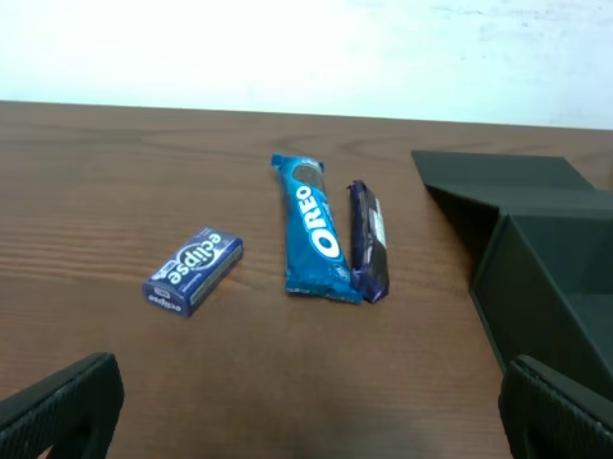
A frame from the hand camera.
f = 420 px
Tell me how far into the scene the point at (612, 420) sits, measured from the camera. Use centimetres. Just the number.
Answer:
6.4
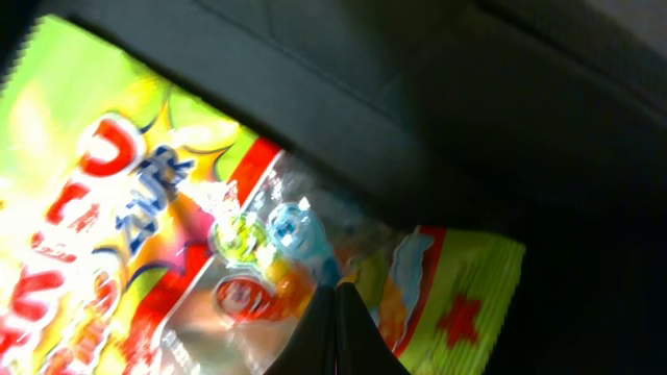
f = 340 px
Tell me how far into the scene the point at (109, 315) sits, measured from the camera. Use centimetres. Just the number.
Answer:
10.2
